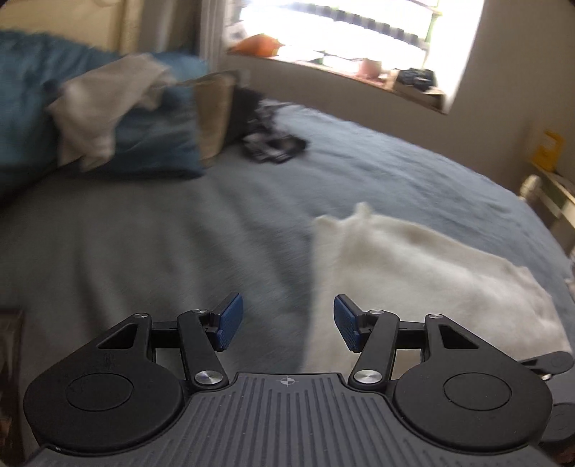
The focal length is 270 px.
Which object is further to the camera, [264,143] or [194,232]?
[264,143]

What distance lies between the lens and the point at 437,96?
1379mm

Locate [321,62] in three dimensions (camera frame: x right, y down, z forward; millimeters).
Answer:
(264, -1408, 1847)

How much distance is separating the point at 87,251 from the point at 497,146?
202.2 cm

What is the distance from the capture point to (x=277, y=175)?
454 mm

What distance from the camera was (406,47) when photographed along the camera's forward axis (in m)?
1.666

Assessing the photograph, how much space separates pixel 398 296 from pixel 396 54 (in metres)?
2.274

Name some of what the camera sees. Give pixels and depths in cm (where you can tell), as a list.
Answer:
- cluttered window sill (359, 75)
- pale cloth (108, 104): 32.4 cm

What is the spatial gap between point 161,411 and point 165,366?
0.151 meters

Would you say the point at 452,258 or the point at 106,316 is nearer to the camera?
the point at 106,316

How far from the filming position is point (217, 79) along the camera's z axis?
0.498 meters

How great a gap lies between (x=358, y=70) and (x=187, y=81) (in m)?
1.587

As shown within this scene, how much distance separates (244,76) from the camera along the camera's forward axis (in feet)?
1.859

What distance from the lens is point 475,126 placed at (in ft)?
4.275

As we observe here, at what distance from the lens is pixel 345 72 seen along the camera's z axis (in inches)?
61.54

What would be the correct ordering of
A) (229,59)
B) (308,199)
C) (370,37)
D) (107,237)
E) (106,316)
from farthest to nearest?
(370,37) → (229,59) → (308,199) → (107,237) → (106,316)

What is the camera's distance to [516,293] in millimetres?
291

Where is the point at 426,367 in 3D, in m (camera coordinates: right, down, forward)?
(0.038, 0.036, 0.061)
